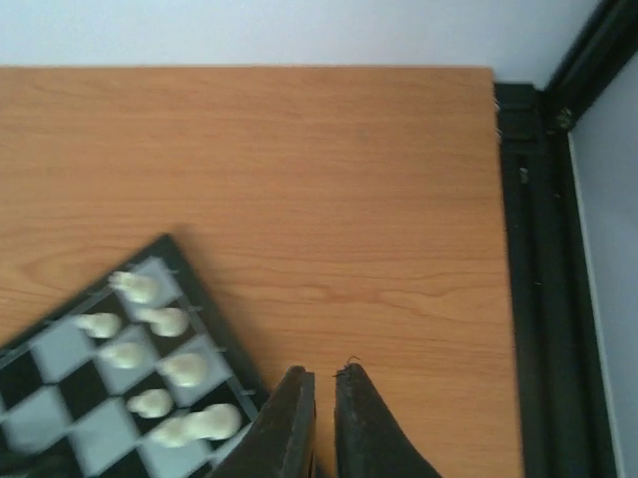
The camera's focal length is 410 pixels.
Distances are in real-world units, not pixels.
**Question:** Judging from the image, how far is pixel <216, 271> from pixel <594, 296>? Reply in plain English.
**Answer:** It comes to 27.0 cm.

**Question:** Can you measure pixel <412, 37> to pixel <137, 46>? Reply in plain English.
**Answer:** I'd say 23.0 cm.

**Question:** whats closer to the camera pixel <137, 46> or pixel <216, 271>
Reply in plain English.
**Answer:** That would be pixel <216, 271>.

